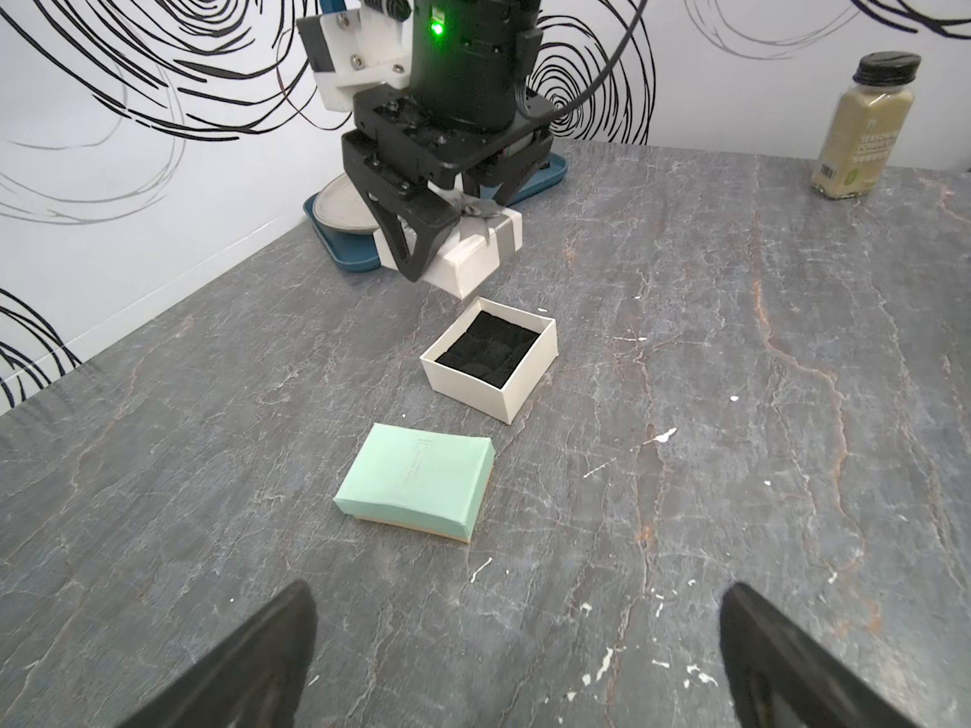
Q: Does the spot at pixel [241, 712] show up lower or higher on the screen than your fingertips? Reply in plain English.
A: In the picture, the spot at pixel [241, 712] appears lower than the fingertips.
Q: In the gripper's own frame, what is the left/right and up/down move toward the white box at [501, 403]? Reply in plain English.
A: To center the white box at [501, 403] on the tool axis, the gripper moves 13 millimeters to the left and 65 millimeters down.
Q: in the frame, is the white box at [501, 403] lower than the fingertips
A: No.
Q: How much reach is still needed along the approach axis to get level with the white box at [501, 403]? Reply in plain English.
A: The forward offset of the white box at [501, 403] from the gripper's fingertips along the tool axis is 177 millimeters.
